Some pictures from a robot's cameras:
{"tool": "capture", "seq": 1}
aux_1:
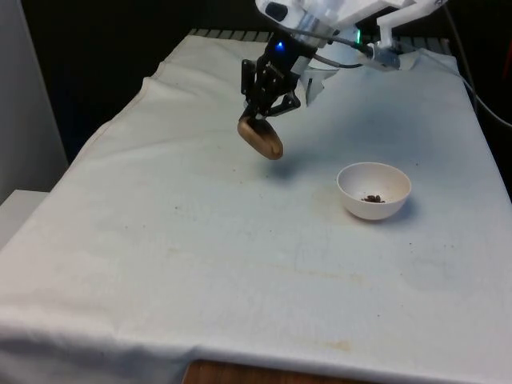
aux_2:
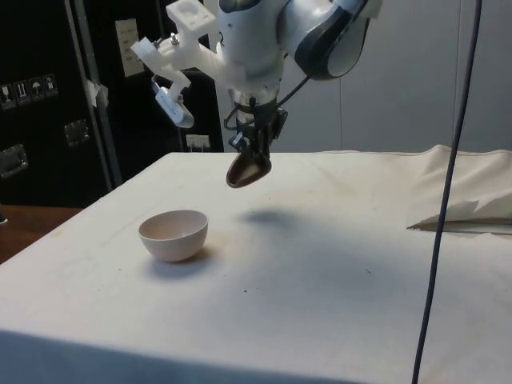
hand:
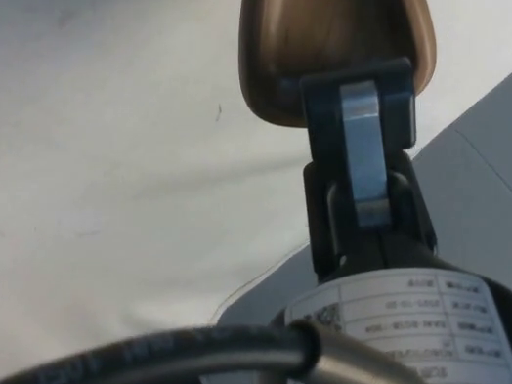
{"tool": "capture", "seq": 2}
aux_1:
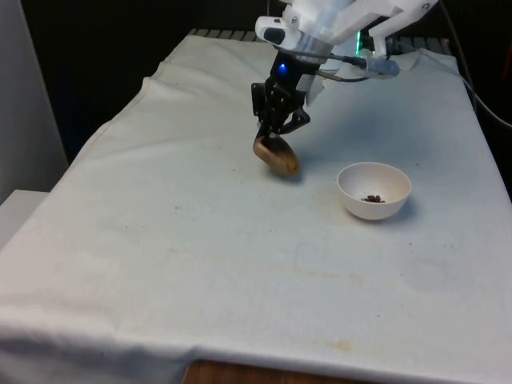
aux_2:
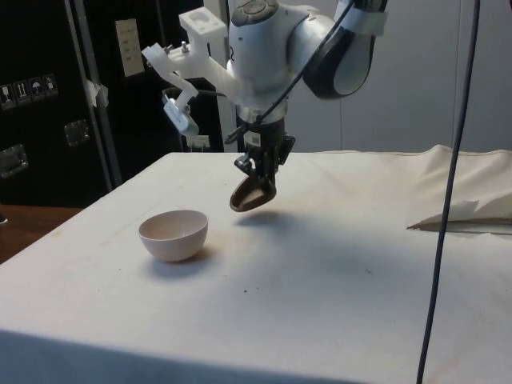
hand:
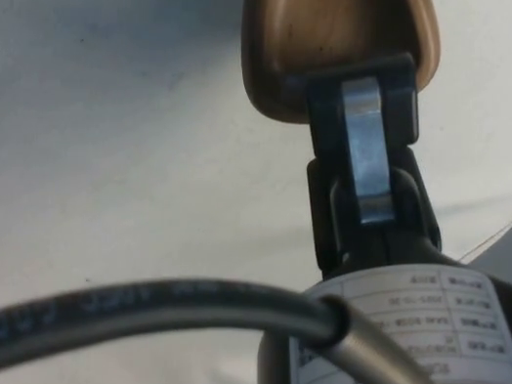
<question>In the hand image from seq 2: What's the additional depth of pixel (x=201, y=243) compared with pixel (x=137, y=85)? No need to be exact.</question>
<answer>11cm</answer>
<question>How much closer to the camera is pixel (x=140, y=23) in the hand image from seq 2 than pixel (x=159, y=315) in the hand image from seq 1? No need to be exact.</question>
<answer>33cm</answer>
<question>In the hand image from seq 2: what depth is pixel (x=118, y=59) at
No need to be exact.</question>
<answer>26cm</answer>
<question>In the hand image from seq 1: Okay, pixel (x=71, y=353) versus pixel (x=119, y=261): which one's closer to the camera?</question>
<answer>pixel (x=119, y=261)</answer>
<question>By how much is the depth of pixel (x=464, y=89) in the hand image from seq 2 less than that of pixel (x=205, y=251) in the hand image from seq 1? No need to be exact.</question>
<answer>15cm</answer>
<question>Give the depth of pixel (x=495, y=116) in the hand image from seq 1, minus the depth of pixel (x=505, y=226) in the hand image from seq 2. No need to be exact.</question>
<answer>13cm</answer>
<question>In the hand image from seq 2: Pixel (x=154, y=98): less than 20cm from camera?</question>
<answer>no</answer>
